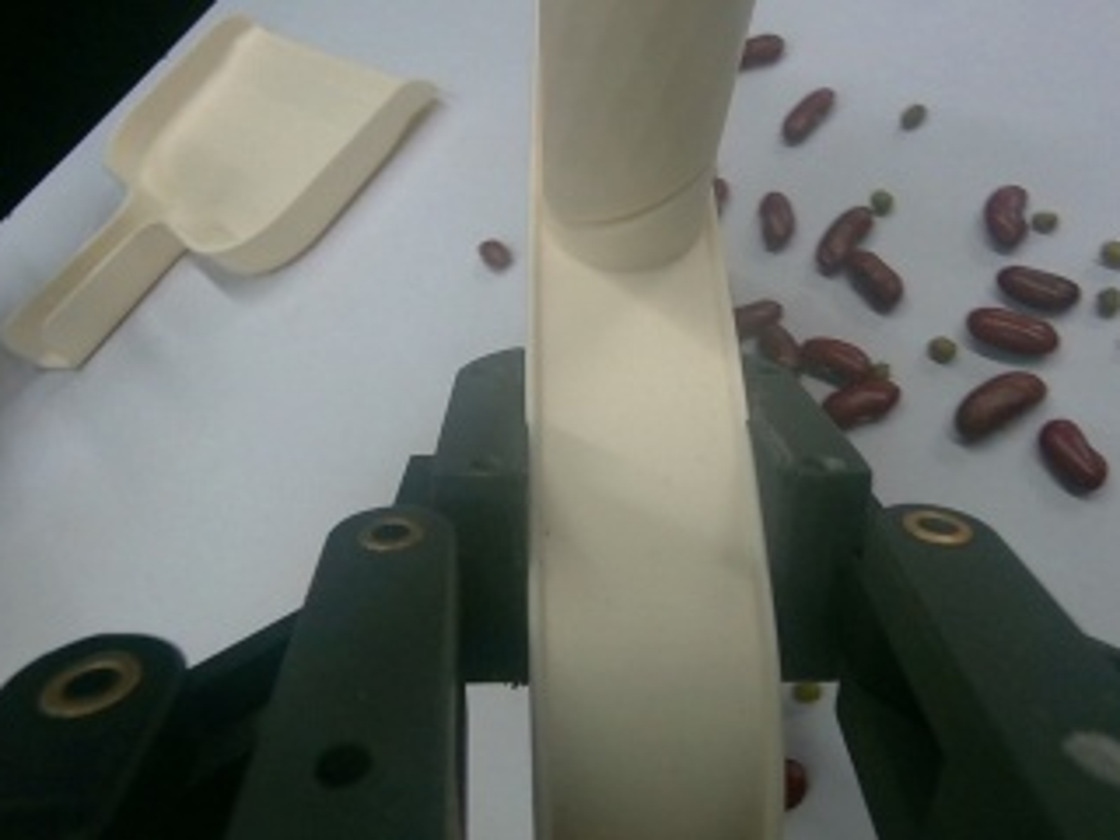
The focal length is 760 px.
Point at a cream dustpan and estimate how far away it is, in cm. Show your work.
Position in the image: (250, 145)
Edge pixels: (54, 367), (326, 56)
Size in the image = sqrt((326 - 54)**2 + (367 - 56)**2) = 413 px
True size ~ 17.9 cm
Depth = focal length * true size / size in the image = 760 * 17.9 / 413 = 32.9 cm
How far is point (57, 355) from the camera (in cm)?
30.6
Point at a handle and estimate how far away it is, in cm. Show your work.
Position in the image: (54, 330)
Edge pixels: (28, 358), (162, 224)
Size in the image = sqrt((162 - 28)**2 + (358 - 224)**2) = 190 px
True size ~ 8.1 cm
Depth = focal length * true size / size in the image = 760 * 8.1 / 190 = 32.4 cm
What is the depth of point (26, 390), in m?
0.325
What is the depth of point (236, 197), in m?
0.318
